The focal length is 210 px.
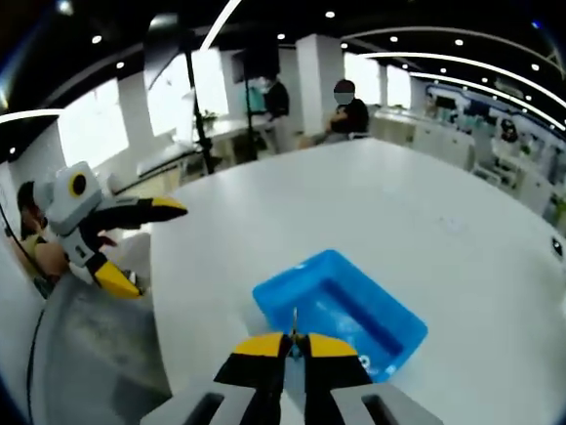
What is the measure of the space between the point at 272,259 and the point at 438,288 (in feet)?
0.923

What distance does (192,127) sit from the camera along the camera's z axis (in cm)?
69.0

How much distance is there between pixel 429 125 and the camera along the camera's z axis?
2.000 m

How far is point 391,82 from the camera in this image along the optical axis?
176.49 inches

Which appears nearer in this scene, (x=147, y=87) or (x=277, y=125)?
(x=277, y=125)

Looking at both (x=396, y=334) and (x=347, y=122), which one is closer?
(x=396, y=334)

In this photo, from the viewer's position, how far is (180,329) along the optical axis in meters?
0.232

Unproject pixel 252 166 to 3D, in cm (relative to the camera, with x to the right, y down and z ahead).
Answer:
(-12.1, -18.1, 79.1)

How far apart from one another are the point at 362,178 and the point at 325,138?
1660 mm

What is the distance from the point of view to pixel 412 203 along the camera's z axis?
452 mm

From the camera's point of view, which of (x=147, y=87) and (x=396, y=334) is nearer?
(x=396, y=334)

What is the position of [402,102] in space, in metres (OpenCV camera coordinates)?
(3.499, -3.440, 4.818)

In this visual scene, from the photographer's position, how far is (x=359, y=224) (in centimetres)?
40.0

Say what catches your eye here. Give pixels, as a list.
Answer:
- tweezers (294, 325)

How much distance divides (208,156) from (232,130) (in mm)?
1239

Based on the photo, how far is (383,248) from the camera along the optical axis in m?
0.333

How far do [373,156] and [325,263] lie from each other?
26.76 inches

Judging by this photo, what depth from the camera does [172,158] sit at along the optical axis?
696mm
